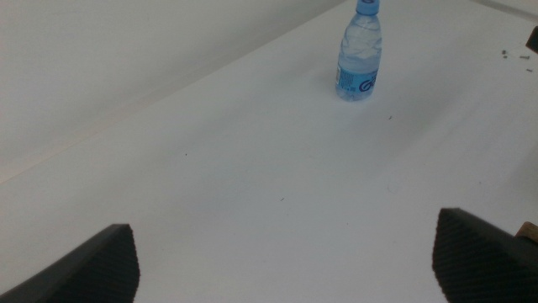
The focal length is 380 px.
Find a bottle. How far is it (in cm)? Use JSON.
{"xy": [359, 57], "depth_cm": 58.1}
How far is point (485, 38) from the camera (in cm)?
76.6
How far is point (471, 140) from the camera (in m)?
0.577
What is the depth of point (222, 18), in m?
0.727
